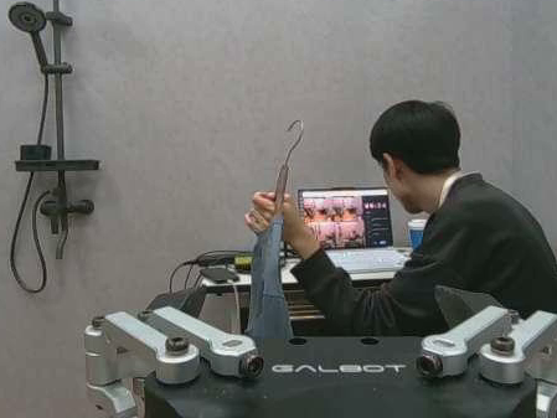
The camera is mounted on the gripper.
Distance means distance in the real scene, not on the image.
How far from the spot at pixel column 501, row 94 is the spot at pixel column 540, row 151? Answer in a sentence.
Measured point to point, the spot at pixel column 540, row 151 and the spot at pixel column 501, row 94 are 0.32 metres apart.

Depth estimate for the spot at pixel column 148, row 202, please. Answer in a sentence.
From where the picture was taken, the spot at pixel column 148, row 202 is about 1.95 metres away.

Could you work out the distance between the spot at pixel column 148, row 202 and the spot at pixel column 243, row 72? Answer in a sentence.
From the spot at pixel column 148, row 202 to the spot at pixel column 243, row 72 it is 0.64 metres.

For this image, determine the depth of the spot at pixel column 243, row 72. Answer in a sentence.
The spot at pixel column 243, row 72 appears at a camera distance of 1.91 metres.

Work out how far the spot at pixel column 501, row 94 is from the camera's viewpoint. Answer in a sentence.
In camera coordinates, the spot at pixel column 501, row 94 has a depth of 1.97 metres.

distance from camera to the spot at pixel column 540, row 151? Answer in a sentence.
From the viewpoint of this photo, the spot at pixel column 540, row 151 is 1.79 metres away.

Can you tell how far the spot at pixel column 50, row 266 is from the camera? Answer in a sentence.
Measured from the camera, the spot at pixel column 50, row 266 is 1.95 metres away.

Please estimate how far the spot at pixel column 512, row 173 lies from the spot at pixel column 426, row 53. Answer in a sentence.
From the spot at pixel column 512, row 173 to the spot at pixel column 426, row 53 it is 0.62 metres.

